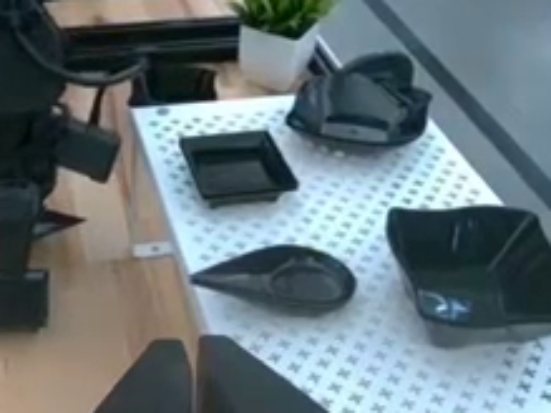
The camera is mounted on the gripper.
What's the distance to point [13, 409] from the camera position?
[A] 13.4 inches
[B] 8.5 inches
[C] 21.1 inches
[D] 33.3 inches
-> [C] 21.1 inches
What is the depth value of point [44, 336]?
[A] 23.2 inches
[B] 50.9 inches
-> [A] 23.2 inches
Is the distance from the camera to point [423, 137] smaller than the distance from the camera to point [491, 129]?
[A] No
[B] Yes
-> [B] Yes
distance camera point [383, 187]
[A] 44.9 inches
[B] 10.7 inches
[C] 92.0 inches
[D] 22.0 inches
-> [D] 22.0 inches
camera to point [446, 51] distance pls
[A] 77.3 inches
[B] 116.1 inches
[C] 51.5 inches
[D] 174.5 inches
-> [B] 116.1 inches
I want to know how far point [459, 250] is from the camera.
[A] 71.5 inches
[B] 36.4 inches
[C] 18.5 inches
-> [C] 18.5 inches
